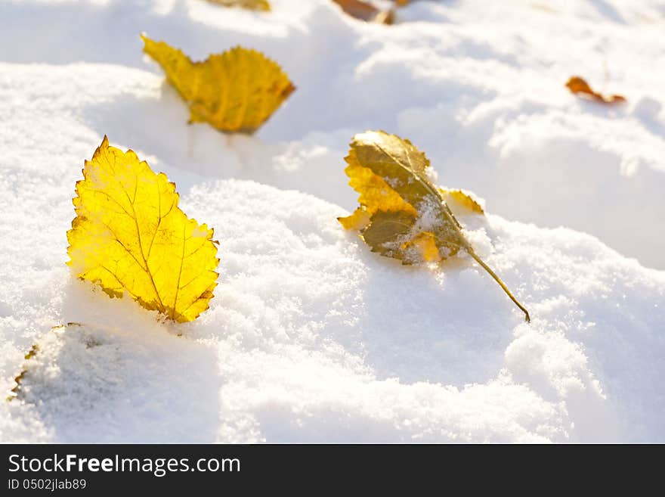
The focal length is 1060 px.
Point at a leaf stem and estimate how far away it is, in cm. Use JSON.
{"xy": [499, 283], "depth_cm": 36.6}
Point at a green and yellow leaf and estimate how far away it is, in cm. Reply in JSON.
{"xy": [140, 237], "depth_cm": 33.1}
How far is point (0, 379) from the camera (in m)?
0.31
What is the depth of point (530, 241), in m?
0.40
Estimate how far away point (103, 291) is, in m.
0.34
